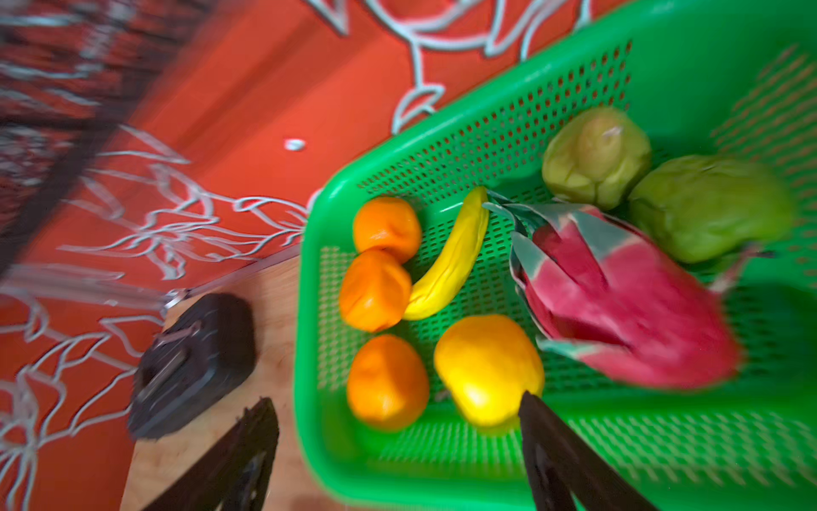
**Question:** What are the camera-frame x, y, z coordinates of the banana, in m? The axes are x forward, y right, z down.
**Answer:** [0.276, 0.035, 0.039]

